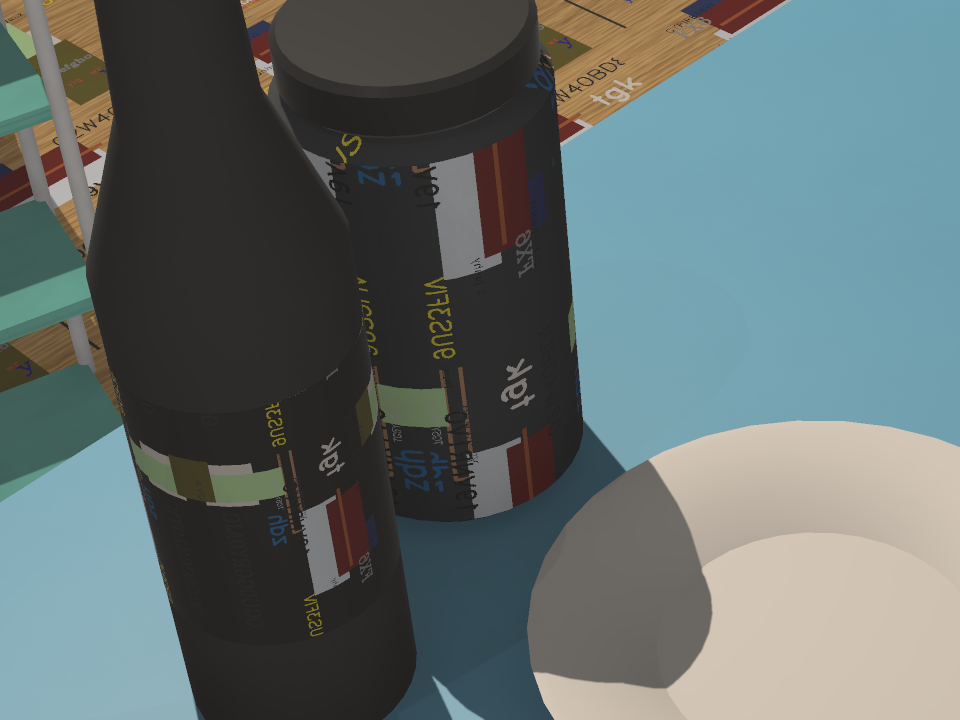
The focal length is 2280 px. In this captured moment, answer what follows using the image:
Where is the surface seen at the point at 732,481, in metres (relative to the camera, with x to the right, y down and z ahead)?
(0.069, 0.033, 0.623)

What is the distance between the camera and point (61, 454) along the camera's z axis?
2.02m

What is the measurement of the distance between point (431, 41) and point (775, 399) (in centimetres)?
17.1

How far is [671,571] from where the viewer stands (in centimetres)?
60.7

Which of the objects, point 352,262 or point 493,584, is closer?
point 352,262

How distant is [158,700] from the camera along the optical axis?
1.957ft

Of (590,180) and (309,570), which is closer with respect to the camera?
(309,570)

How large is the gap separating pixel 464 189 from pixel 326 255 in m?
0.07

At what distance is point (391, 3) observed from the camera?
573 millimetres

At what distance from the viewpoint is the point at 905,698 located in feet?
1.87

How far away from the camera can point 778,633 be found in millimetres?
589

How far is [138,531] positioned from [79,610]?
0.03m

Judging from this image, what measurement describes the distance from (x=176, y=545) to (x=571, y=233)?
0.23 m

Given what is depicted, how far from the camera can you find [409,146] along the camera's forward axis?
0.55 metres

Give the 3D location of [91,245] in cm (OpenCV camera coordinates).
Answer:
(-8.6, -2.5, 50.5)

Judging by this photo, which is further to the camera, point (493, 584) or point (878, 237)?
point (878, 237)

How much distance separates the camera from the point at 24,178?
2.39 meters
